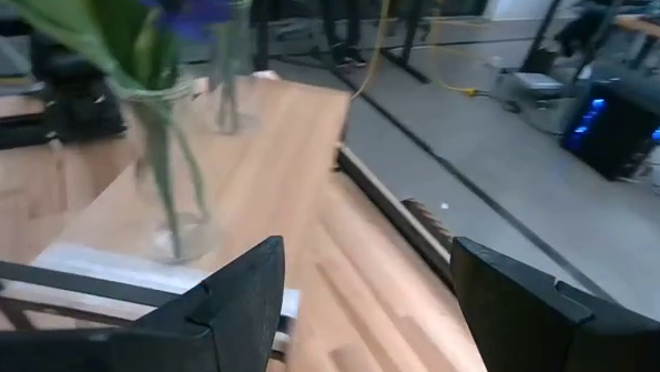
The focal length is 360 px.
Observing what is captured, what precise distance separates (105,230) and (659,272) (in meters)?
2.395

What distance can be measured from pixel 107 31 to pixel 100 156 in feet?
1.653

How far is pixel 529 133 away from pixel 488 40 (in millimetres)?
2258

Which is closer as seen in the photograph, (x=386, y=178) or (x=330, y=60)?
(x=386, y=178)

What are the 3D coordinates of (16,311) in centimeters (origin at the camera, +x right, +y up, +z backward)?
(-21.8, -8.7, -25.2)

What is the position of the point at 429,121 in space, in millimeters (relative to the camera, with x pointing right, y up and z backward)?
(759, 487, -2703)

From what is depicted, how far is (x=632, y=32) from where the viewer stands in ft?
7.885

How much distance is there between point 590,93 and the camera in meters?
2.384

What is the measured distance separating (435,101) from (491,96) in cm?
60.5

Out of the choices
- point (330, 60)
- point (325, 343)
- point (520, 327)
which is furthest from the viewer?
point (330, 60)

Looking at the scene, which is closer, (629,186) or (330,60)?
(629,186)

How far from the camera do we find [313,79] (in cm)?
302.3

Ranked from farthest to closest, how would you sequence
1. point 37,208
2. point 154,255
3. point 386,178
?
point 386,178, point 37,208, point 154,255

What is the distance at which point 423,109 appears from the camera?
285.8 cm

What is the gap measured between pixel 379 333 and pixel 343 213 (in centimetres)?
20.0

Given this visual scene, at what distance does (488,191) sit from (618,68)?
54.13 inches

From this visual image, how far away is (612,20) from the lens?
7.945ft

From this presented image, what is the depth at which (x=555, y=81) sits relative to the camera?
3117 mm

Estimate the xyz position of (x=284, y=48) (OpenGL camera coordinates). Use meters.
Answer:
(-0.429, 1.307, -3.425)

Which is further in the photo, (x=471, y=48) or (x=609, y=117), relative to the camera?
(x=471, y=48)

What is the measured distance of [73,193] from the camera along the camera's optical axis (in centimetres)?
52.9

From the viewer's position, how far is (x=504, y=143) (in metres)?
2.577

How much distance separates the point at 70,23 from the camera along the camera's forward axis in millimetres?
169
